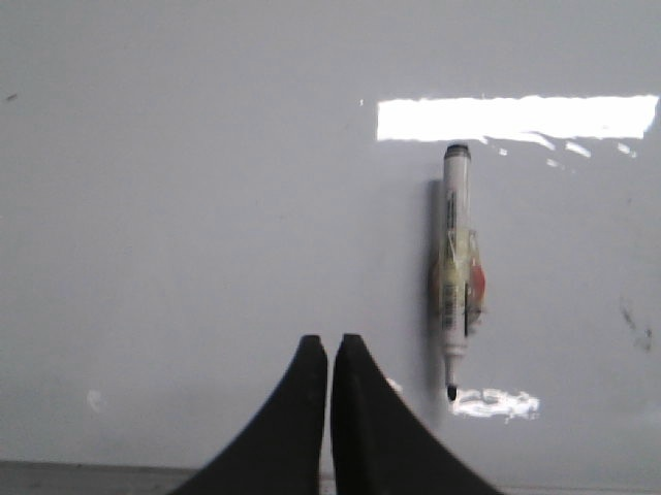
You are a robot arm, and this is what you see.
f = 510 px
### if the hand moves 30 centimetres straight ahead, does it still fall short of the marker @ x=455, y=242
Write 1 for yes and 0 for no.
0

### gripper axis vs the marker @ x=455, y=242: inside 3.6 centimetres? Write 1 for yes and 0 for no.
0

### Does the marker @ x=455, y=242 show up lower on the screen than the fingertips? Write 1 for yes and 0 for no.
0

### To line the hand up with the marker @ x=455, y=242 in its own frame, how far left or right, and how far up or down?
right by 7.0 centimetres and down by 3.3 centimetres

